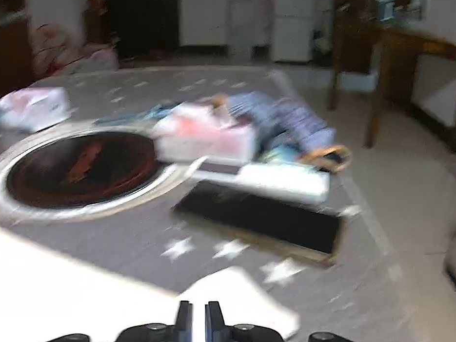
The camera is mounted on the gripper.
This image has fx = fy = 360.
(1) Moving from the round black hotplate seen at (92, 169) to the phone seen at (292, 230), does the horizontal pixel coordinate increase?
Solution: yes
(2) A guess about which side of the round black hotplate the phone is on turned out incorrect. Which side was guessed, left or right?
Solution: left
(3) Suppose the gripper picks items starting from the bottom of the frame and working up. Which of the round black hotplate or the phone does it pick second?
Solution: the round black hotplate
